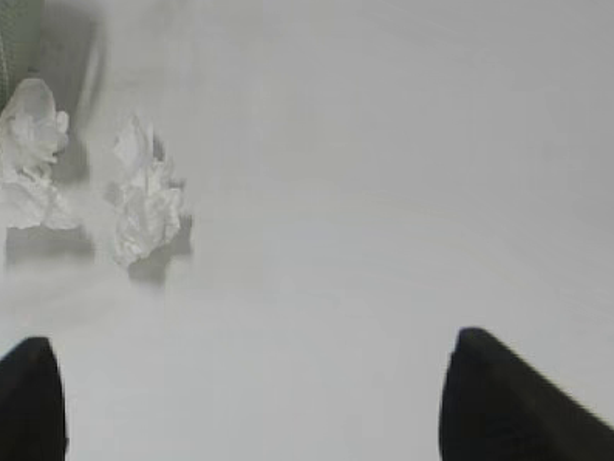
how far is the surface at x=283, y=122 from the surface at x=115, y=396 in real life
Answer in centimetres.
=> 19.1cm
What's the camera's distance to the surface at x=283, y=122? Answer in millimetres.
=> 450mm
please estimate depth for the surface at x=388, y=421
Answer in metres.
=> 0.353m
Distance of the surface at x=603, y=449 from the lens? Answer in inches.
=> 3.4in
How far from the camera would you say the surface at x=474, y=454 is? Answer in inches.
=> 4.3in
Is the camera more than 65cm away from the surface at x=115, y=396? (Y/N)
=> N
